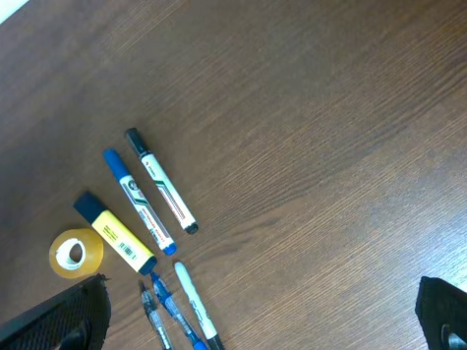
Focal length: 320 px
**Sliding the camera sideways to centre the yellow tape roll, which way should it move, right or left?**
Left

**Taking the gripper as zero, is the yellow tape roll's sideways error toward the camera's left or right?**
Left

